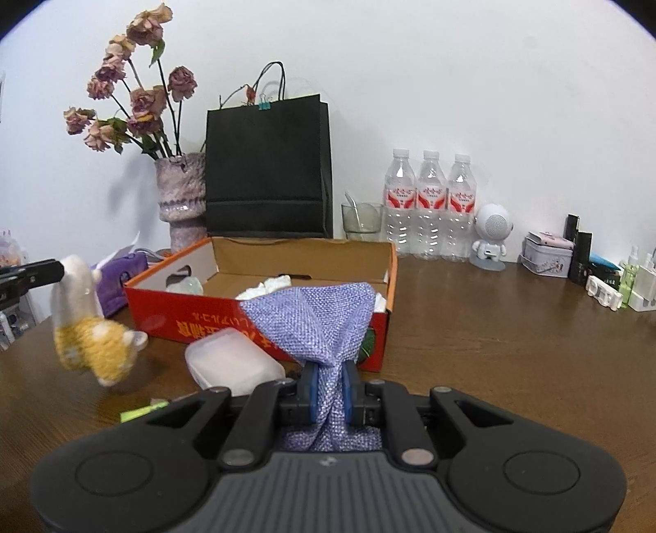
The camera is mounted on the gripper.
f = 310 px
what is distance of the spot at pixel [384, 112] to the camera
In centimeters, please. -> 54.4
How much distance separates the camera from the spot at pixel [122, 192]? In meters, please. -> 0.733
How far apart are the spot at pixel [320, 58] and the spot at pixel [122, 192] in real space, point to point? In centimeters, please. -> 67.7
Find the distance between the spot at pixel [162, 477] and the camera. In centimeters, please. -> 4.4
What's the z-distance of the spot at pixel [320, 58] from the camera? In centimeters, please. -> 51.2
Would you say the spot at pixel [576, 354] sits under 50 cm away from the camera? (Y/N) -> Y
